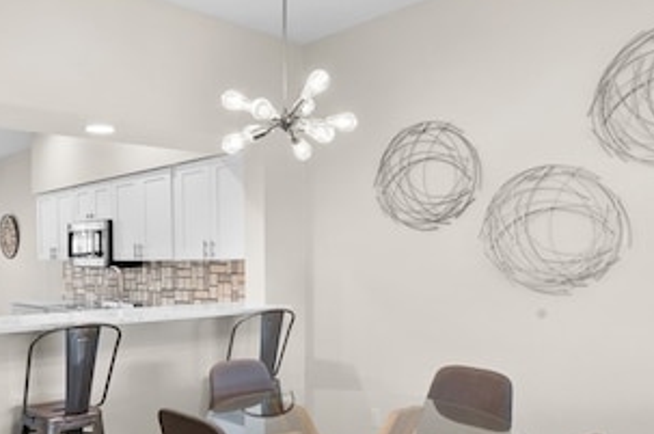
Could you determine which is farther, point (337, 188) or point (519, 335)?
point (337, 188)

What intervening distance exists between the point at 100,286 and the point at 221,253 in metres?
2.53

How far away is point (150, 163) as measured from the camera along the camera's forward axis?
210 inches

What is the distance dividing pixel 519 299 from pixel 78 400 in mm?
2274

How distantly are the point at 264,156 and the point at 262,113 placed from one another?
1.78 m

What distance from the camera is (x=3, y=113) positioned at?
3.06 m

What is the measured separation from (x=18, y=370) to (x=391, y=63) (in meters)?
2.78

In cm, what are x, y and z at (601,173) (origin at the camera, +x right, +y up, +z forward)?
(122, 18, 336)

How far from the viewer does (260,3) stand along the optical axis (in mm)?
3802

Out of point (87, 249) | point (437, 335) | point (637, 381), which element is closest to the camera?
point (637, 381)

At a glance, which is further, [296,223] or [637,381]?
[296,223]

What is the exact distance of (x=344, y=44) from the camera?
4337 millimetres

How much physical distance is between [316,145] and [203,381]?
171cm

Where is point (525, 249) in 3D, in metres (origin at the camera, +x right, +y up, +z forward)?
(0.96, -0.18, 3.55)

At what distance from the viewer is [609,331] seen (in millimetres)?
3314

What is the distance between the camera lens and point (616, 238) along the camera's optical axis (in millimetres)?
3306

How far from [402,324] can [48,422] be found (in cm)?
213

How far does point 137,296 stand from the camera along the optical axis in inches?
236

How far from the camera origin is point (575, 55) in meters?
3.46

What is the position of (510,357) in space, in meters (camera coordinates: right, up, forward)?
(0.91, -0.74, 3.58)

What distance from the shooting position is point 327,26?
14.0ft

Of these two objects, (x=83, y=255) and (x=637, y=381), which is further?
(x=83, y=255)

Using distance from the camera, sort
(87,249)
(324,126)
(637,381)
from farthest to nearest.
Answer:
(87,249) → (637,381) → (324,126)
